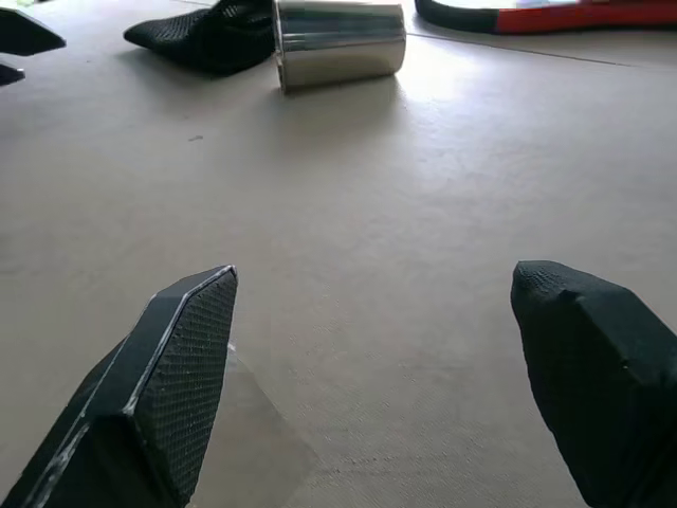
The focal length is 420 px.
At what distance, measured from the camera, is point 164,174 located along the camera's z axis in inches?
8.11

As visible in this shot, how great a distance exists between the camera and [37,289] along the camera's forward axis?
0.154 m

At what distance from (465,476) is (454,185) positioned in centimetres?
11.5

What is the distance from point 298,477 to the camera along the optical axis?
10.0 centimetres

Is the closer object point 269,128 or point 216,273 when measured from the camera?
point 216,273

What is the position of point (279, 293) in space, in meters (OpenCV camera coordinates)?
(-0.018, 0.014, 0.142)

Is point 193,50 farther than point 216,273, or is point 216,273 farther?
point 193,50

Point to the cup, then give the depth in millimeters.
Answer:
(339, 42), 247 millimeters

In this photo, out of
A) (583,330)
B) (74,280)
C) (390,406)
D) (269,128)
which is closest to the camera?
(583,330)

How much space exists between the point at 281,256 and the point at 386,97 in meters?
0.138

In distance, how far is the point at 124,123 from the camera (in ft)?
0.829

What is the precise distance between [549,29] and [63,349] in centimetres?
34.5

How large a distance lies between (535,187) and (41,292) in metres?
0.193

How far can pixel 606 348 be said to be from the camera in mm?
63

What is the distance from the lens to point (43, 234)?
179 millimetres

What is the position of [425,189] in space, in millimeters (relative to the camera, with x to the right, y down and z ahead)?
(39, -26, 176)

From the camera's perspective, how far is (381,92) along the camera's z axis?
252mm

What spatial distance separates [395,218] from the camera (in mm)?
165
